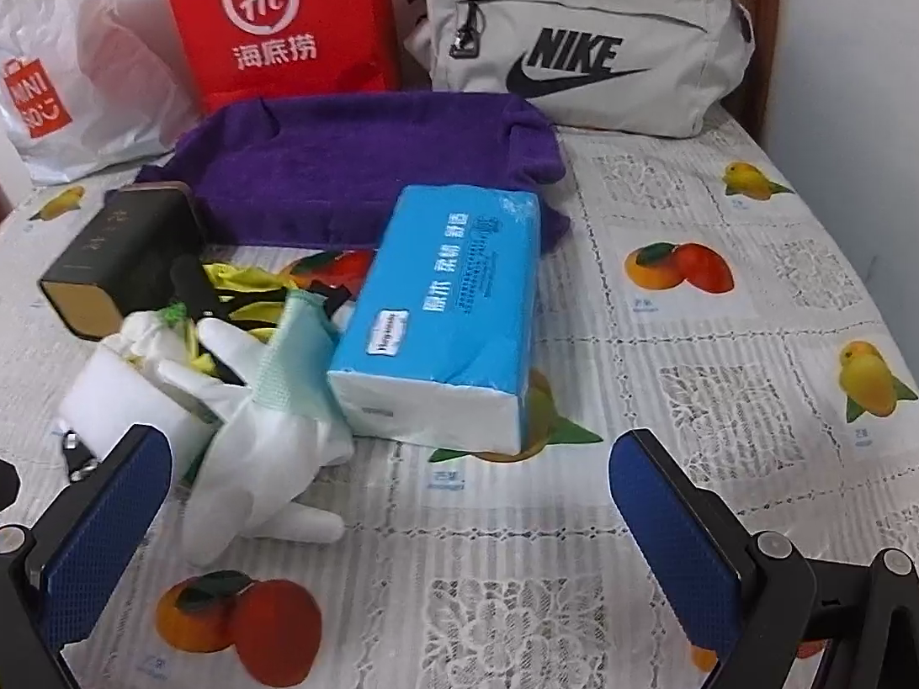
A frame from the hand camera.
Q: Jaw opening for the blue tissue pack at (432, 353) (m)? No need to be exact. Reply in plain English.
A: Looks like 0.09 m.
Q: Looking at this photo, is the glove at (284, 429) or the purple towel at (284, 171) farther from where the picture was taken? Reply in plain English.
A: the purple towel
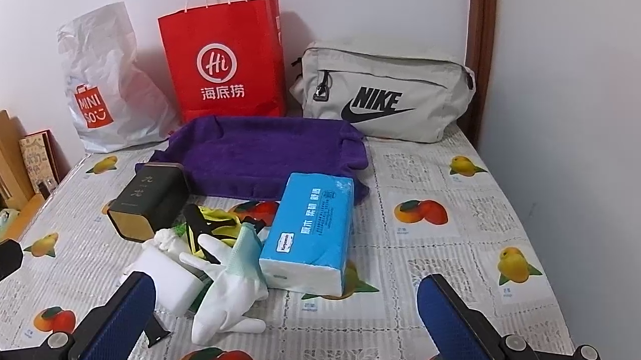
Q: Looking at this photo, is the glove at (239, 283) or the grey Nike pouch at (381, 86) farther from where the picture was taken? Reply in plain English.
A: the grey Nike pouch
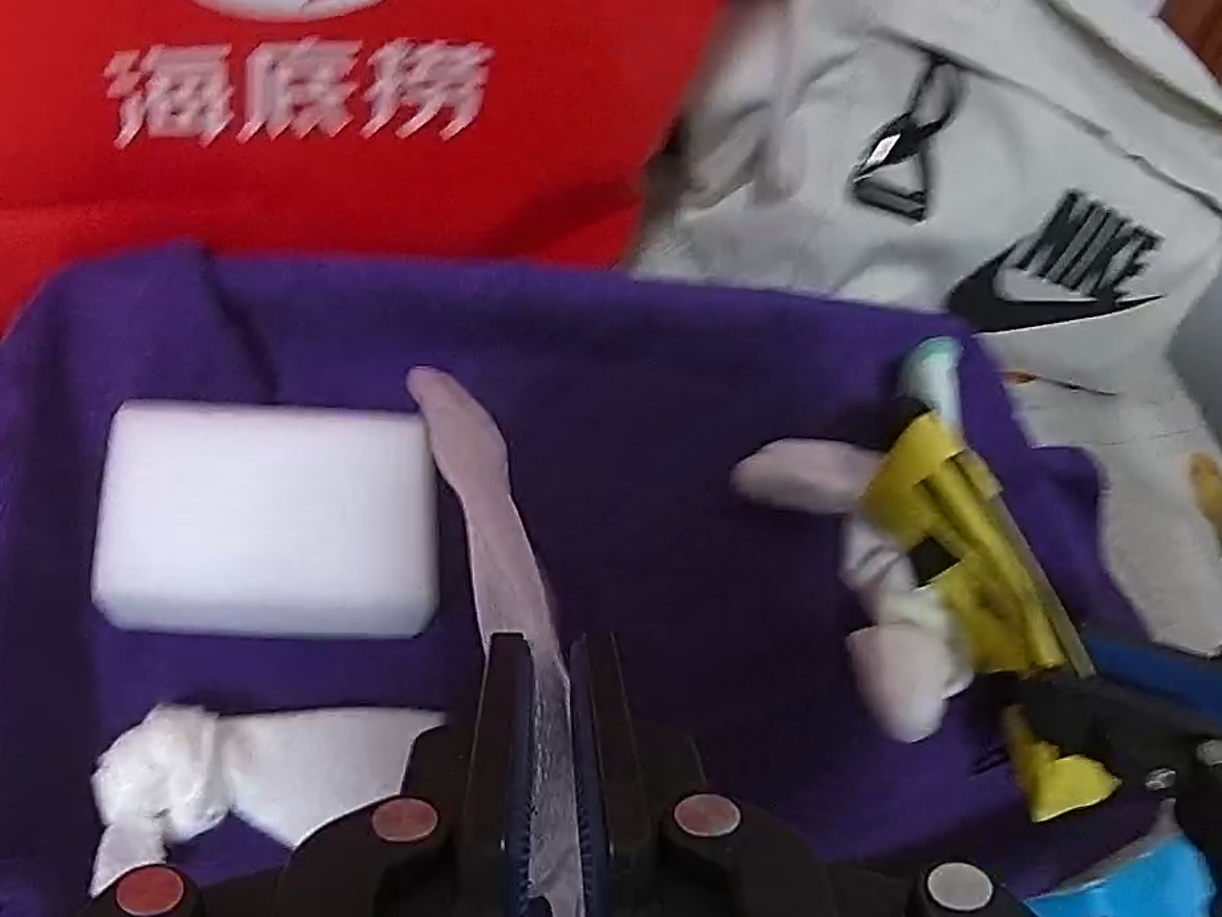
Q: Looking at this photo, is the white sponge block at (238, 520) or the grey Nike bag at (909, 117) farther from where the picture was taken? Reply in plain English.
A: the grey Nike bag
